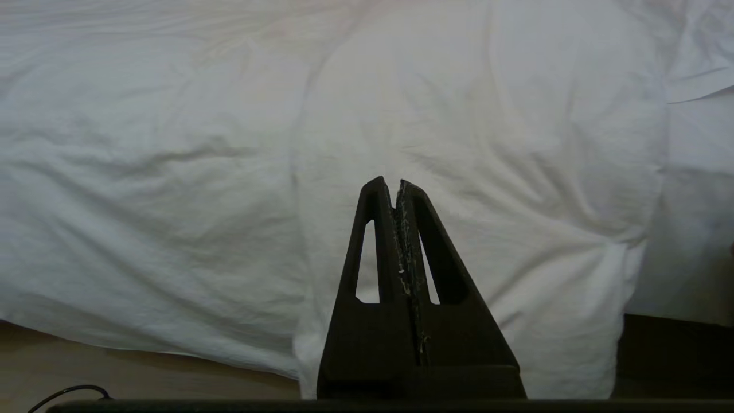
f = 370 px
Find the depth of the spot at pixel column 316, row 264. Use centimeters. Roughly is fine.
Approximately 38 centimeters
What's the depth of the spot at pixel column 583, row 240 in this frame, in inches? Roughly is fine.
Approximately 15 inches
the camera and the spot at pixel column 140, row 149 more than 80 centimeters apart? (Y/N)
N
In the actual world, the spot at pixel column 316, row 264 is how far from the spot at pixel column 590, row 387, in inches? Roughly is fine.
Approximately 13 inches
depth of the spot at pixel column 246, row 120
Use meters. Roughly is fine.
Approximately 0.44 meters
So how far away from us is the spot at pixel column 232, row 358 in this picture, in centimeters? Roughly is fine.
Approximately 54 centimeters
